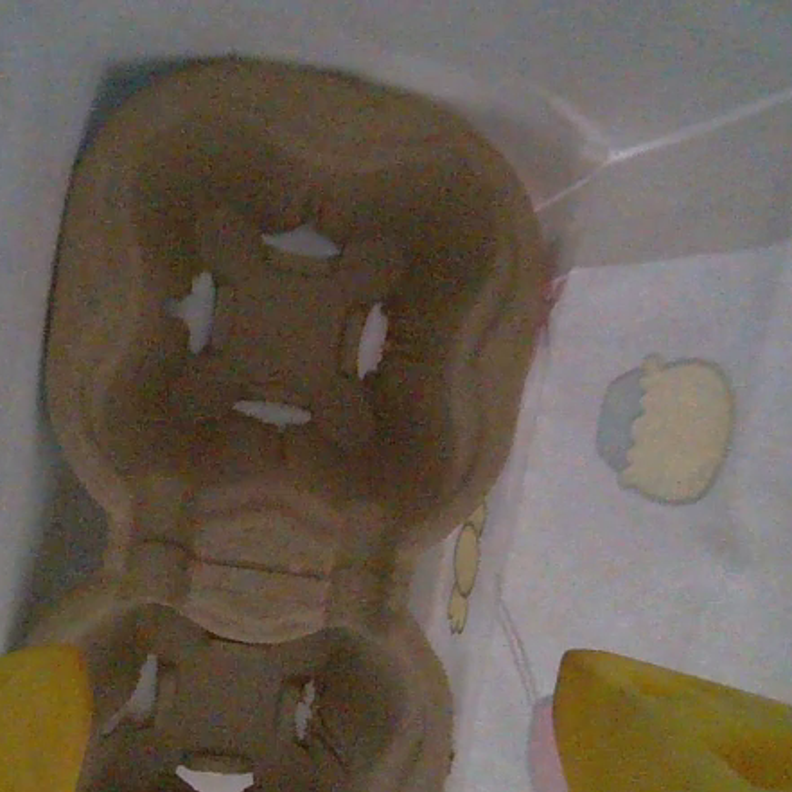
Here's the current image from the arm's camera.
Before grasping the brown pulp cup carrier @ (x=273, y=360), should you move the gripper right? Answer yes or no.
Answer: No
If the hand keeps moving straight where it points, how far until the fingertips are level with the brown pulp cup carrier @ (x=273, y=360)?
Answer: 4.5 in
